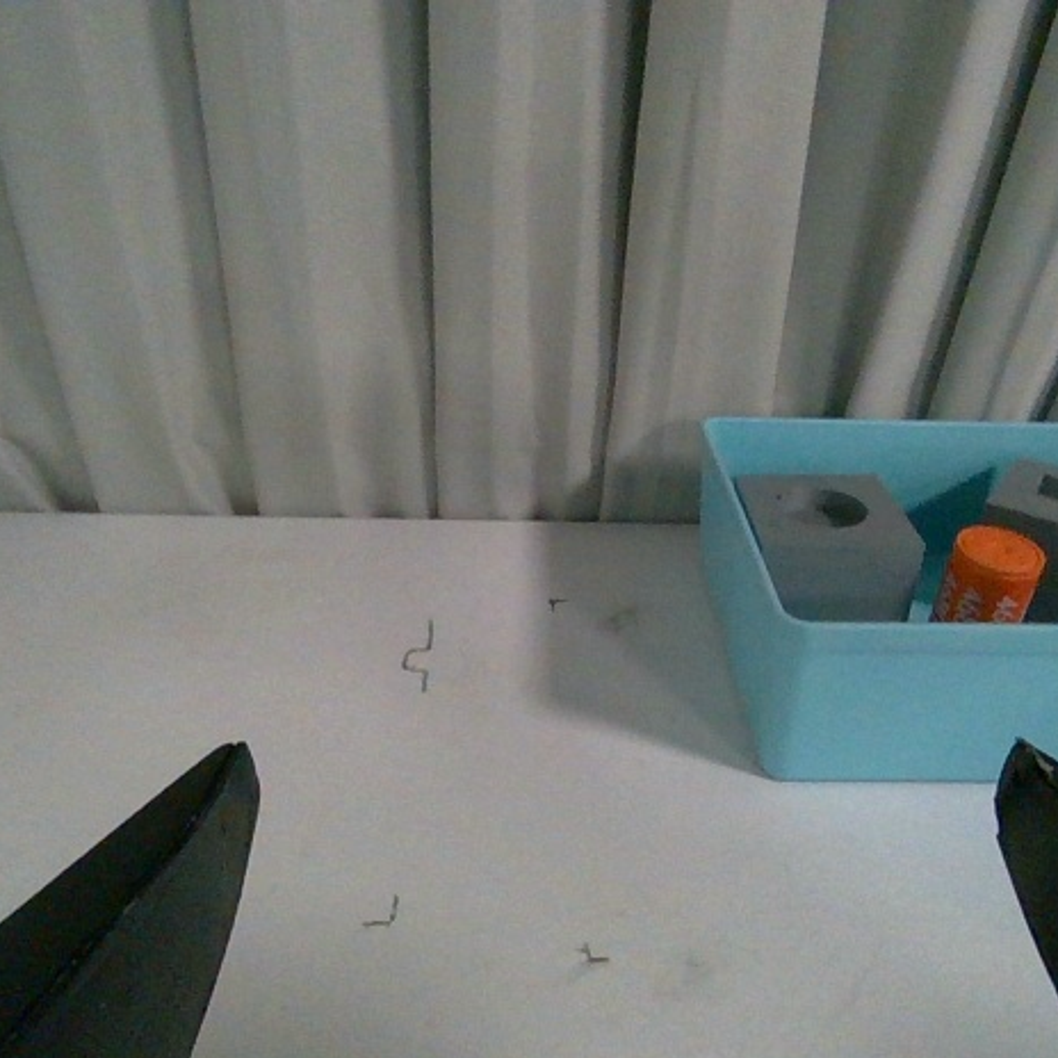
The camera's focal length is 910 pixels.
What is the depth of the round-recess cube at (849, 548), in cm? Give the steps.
Actual span ≈ 8.8 cm
Edges: (760, 548), (922, 548)
Apparent span = 922 - 760 = 162 px
Depth = focal length · actual span / apparent span = 910 · 8.8 / 162 = 49.4 cm
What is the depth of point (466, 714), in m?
0.499
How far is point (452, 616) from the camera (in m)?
0.574
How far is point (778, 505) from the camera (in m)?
0.533
